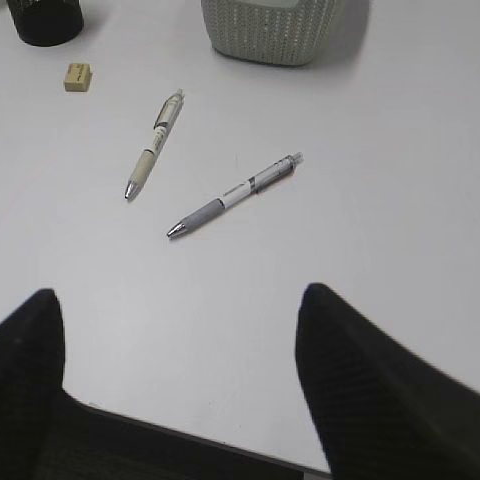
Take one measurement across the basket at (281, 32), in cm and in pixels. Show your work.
Real span ≈ 12.2 cm
Edges: (208, 33), (330, 33)
Apparent span = 330 - 208 = 122 px
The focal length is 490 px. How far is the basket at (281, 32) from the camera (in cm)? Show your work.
Depth = focal length · real span / apparent span = 490 · 12.2 / 122 = 49.0 cm
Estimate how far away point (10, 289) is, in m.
0.372
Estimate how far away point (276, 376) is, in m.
0.326
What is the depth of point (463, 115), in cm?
46.2
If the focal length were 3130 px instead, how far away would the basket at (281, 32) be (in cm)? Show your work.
Depth = focal length · real span / apparent span = 3130 · 12.2 / 122 = 313.0 cm
